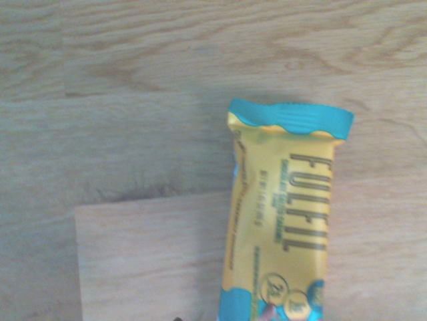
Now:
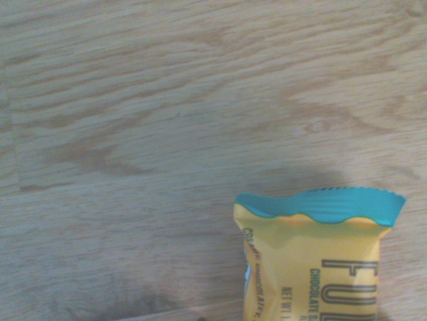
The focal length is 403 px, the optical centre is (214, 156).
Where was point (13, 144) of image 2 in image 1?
[61, 60]
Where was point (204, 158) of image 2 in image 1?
[207, 83]
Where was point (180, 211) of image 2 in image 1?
[186, 122]
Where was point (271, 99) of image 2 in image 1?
[261, 42]
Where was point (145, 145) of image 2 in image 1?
[163, 69]
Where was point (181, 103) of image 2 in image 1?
[192, 39]
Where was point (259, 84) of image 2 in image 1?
[253, 29]
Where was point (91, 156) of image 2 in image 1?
[121, 74]
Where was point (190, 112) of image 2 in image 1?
[199, 47]
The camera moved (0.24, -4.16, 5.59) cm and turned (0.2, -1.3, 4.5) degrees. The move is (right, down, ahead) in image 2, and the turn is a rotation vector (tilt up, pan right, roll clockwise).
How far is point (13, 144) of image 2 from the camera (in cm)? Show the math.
In image 1: (61, 60)
Lens distortion: small
With the camera's turn undone = (61, 60) rotated by (-0.2, 1.3, -4.5) degrees = (65, 74)
Disparity in y = 74 - 144 = -70 px
Pixels from centre = 74 - 156 = -82 px
Depth = (focal length * move down - pixels from centre * move ahead) / disparity = (403 * (-4.16) - (-82) * 5.59) / (-70) = (-1676.48 - (-458.38)) / (-70) = -1218.1 / (-70) = 17.4 cm
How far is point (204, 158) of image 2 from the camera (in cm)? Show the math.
In image 1: (207, 83)
Lens distortion: small
With the camera's turn undone = (207, 83) rotated by (-0.2, 1.3, -4.5) degrees = (210, 85)
Disparity in y = 85 - 158 = -73 px
Pixels from centre = 85 - 156 = -71 px
Depth = (focal length * move down - pixels from centre * move ahead) / disparity = (403 * (-4.16) - (-71) * 5.59) / (-73) = (-1676.48 - (-396.89)) / (-73) = -1279.59 / (-73) = 17.5 cm
